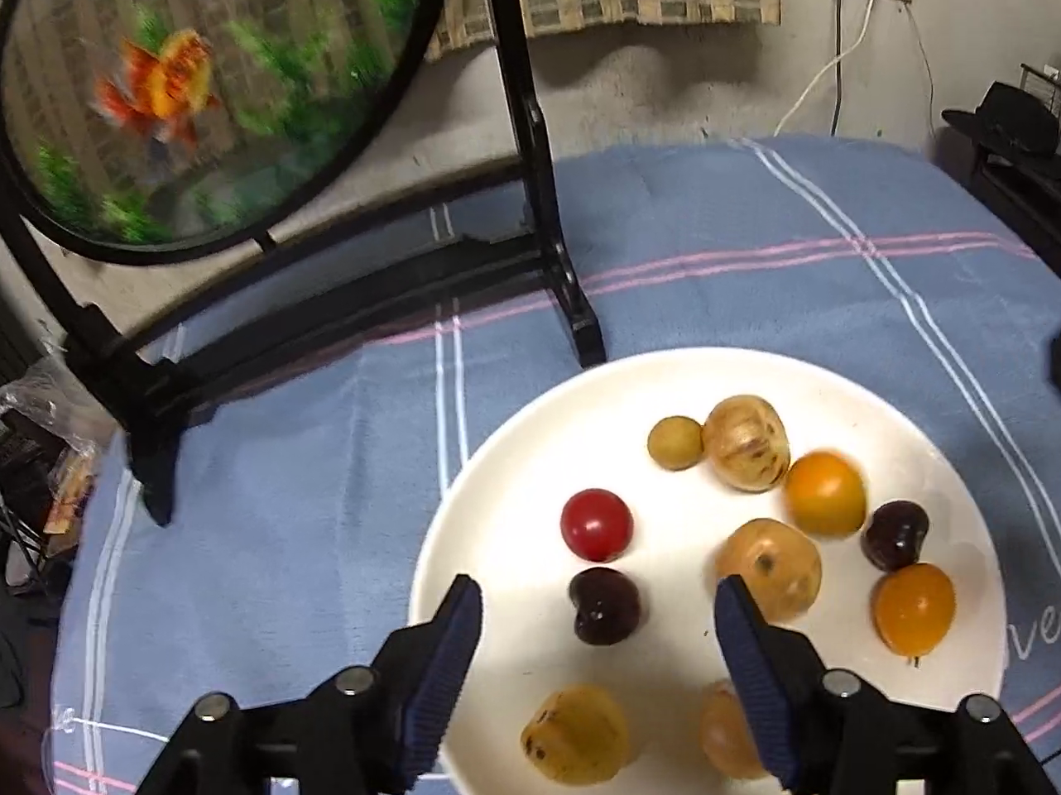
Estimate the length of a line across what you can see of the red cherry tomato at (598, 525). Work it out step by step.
Physical span: about 3.0 cm
Edges: (560, 525), (632, 525)
Apparent span = 632 - 560 = 72 px
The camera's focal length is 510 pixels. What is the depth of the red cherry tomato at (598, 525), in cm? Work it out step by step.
Depth = focal length * physical span / apparent span = 510 * 3.0 / 72 = 21.2 cm
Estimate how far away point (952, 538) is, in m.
0.192
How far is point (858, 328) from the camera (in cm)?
28.2
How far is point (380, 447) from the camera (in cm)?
28.1
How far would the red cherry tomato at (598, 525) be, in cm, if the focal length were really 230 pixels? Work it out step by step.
Depth = focal length * physical span / apparent span = 230 * 3.0 / 72 = 9.6 cm
